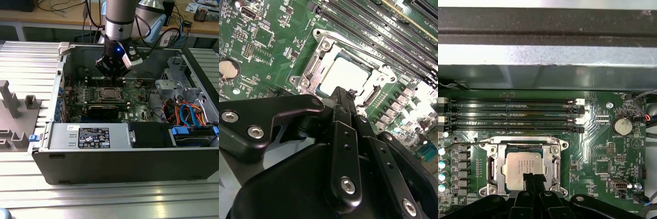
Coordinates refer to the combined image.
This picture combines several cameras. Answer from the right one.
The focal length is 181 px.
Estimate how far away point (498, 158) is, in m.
0.200
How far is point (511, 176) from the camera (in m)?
0.200
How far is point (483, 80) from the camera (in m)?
0.169
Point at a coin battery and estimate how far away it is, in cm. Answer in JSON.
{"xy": [623, 125], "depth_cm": 20.3}
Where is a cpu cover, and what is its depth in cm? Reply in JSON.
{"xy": [494, 164], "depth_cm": 20.2}
